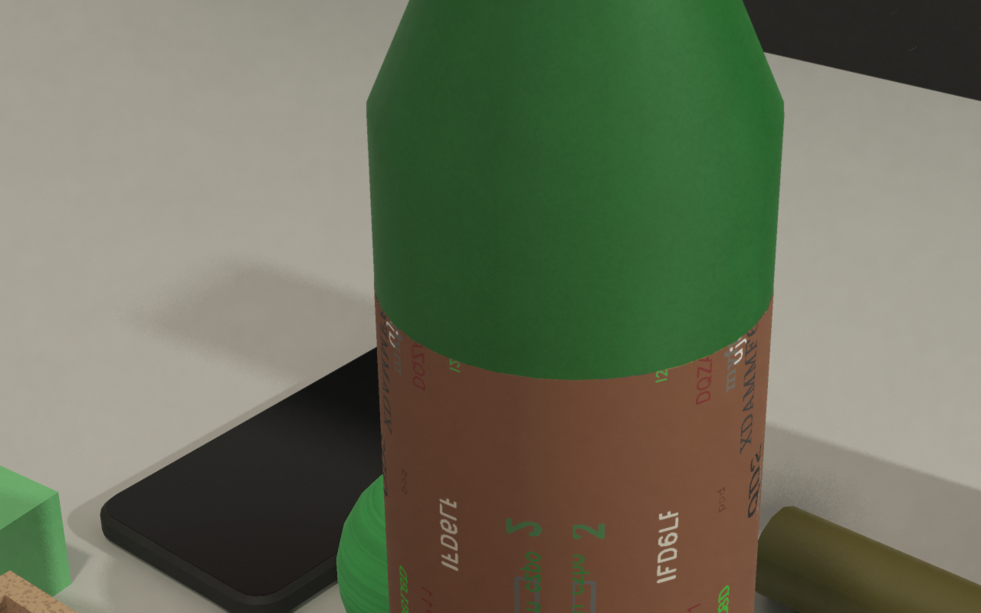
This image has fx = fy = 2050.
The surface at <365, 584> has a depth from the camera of 49.3 cm.
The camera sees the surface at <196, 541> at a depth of 55.7 cm.
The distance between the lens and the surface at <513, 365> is 35.9 cm.
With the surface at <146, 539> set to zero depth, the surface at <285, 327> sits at 11.5 cm.
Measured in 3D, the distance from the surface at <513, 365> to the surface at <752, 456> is 5.9 cm.
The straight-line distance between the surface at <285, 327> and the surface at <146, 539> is 13.1 cm.
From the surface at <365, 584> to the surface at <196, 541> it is 8.2 cm.
